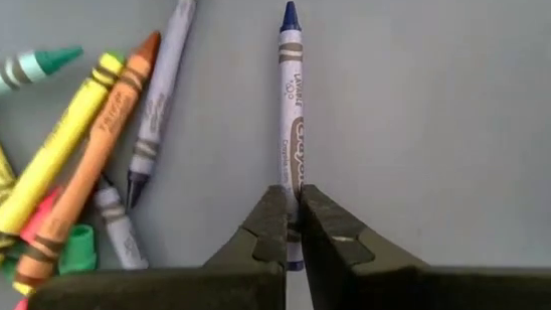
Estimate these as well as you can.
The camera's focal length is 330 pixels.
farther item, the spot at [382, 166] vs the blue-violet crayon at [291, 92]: The spot at [382, 166].
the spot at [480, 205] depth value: 14.4 cm.
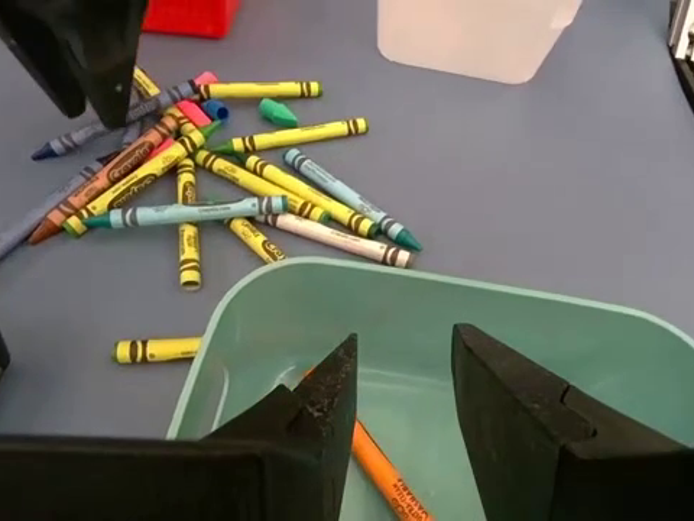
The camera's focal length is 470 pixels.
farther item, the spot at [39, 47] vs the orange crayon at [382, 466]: The spot at [39, 47].
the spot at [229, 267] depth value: 21.6 cm.
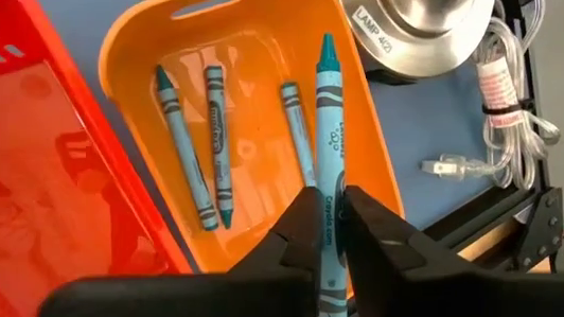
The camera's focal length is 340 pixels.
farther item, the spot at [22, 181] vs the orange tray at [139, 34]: The spot at [22, 181].
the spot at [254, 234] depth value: 21.3 cm.
